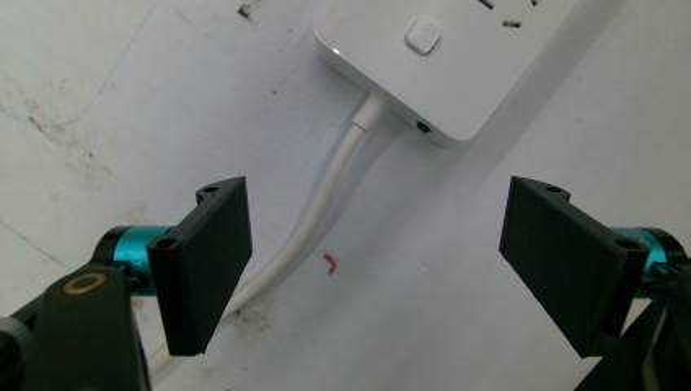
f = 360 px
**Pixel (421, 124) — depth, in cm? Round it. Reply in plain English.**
Pixel (421, 124) has a depth from the camera of 16 centimetres.

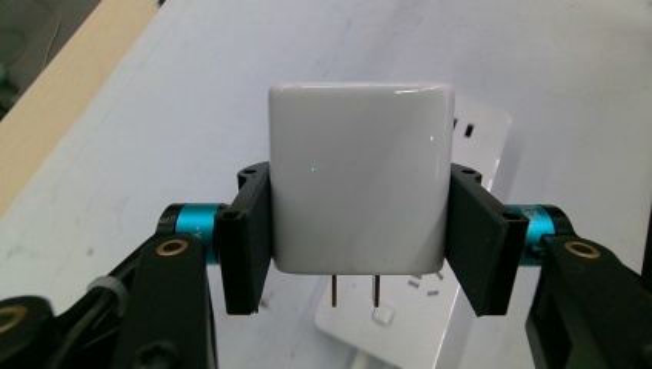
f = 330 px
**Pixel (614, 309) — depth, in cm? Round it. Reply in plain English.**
Pixel (614, 309) has a depth from the camera of 5 centimetres.

